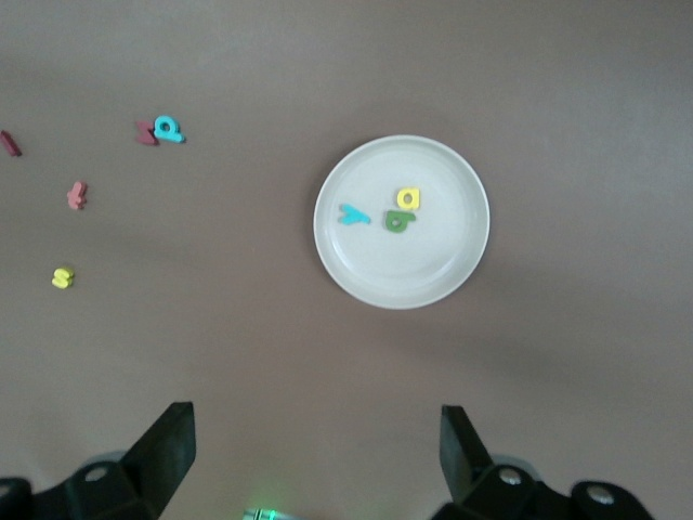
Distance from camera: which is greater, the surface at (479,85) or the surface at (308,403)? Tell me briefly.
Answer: It's the surface at (308,403).
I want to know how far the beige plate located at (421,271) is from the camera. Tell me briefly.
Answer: The camera is 0.509 meters from the beige plate located at (421,271).
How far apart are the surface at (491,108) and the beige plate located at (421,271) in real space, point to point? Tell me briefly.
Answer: I get 0.199 meters.
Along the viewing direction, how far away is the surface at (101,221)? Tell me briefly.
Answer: Maybe 0.511 meters.
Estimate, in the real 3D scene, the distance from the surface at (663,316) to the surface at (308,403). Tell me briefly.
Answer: Approximately 0.468 meters.
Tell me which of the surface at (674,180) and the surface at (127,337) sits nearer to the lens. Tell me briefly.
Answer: The surface at (674,180) is in front.
